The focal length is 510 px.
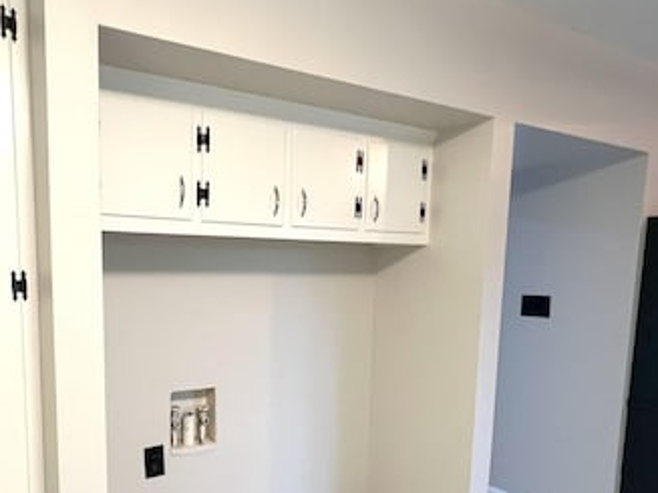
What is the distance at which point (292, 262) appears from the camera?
243 centimetres

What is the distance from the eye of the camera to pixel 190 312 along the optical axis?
82.7 inches

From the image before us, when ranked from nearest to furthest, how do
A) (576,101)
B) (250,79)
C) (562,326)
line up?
1. (250,79)
2. (576,101)
3. (562,326)

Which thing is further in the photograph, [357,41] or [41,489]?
[357,41]

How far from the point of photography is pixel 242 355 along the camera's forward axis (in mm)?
2255

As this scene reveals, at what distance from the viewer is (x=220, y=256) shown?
7.21 feet

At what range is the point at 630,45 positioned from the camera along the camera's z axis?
2.80 metres

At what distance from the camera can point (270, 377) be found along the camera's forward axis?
2.34 m

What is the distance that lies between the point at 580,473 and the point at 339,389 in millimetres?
1652

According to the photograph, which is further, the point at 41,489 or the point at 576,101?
the point at 576,101

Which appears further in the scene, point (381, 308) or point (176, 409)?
point (381, 308)

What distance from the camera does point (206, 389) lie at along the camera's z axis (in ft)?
7.05

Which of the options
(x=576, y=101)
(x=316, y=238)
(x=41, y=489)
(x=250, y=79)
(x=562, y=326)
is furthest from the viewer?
(x=562, y=326)

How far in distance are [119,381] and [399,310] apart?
1382 mm

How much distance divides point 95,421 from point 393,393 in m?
1.65

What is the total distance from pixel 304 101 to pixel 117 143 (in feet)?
2.49

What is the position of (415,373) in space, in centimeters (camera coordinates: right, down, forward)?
(40, 63, 250)

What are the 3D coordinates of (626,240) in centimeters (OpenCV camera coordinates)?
(155, 2, 308)

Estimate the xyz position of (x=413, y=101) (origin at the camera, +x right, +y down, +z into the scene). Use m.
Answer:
(0.28, -0.51, 2.08)

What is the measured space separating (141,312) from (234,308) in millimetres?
426

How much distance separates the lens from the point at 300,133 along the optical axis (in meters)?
2.13

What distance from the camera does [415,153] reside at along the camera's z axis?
2.48 metres

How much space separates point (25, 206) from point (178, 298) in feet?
2.59
